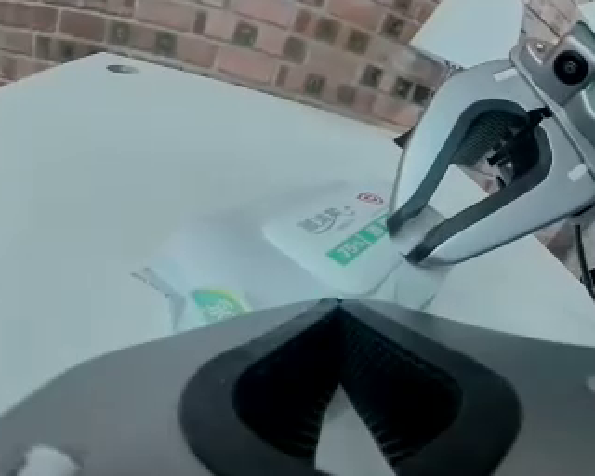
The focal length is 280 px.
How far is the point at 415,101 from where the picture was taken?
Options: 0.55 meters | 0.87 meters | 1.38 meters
0.55 meters
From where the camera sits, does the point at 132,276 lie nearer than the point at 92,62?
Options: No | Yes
Yes
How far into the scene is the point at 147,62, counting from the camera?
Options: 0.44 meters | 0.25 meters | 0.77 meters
0.44 meters
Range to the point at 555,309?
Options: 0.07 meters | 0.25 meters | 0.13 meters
0.25 meters
